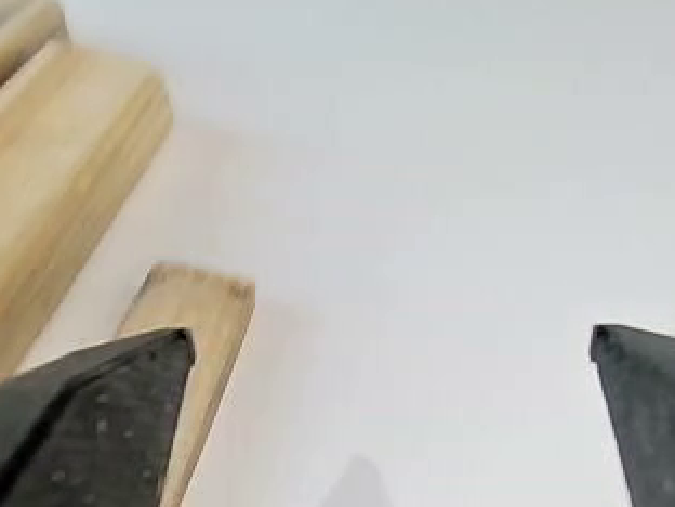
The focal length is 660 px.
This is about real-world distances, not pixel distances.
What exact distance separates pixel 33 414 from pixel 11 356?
0.262 feet

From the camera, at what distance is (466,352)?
0.16 metres

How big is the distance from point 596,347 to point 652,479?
2.6cm

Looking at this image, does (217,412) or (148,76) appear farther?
(148,76)

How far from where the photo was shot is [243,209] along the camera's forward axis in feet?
0.61

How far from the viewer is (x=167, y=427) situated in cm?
9.8

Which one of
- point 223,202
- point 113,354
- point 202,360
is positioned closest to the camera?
point 113,354

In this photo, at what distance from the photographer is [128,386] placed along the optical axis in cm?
8.5

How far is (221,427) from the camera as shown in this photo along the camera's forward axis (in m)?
0.14

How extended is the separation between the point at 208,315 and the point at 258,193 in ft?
0.17

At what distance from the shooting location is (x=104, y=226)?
0.17 m

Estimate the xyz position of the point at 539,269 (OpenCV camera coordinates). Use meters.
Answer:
(0.057, 0.004, 0.180)

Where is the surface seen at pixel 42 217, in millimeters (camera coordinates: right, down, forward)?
(-61, -7, 148)

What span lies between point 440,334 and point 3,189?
0.10 meters

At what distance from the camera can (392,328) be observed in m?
0.16

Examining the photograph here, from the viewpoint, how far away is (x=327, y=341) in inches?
6.13

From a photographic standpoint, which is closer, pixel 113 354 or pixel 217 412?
pixel 113 354

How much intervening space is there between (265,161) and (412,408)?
91 millimetres

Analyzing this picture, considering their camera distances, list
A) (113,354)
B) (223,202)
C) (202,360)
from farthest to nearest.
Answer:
(223,202) → (202,360) → (113,354)

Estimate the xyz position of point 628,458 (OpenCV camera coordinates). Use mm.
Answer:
(40, 28, 85)

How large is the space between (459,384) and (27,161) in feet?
0.36

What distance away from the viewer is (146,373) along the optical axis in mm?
91
